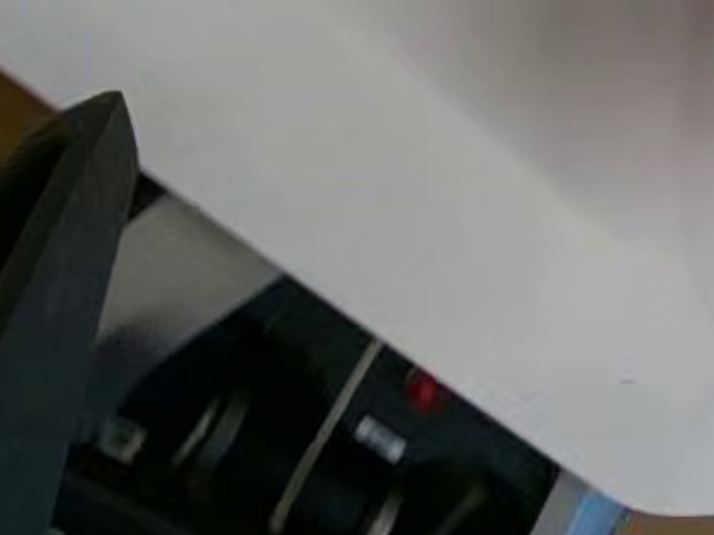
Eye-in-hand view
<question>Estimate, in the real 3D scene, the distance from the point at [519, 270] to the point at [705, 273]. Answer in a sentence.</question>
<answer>The 3D distance between the point at [519, 270] and the point at [705, 273] comes to 49 millimeters.</answer>
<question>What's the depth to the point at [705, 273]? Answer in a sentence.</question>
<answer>The camera sees the point at [705, 273] at a depth of 285 millimeters.</answer>
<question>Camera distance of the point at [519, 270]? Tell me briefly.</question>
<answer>The point at [519, 270] sits 273 millimeters from the camera.</answer>
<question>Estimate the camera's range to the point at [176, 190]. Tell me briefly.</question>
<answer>The point at [176, 190] is at a depth of 251 millimeters.</answer>
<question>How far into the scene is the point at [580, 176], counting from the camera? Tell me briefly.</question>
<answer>The scene depth at the point at [580, 176] is 267 millimeters.</answer>
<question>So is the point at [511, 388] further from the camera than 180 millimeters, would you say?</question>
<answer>yes</answer>
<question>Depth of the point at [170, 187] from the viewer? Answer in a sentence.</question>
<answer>In camera coordinates, the point at [170, 187] has a depth of 250 millimeters.</answer>
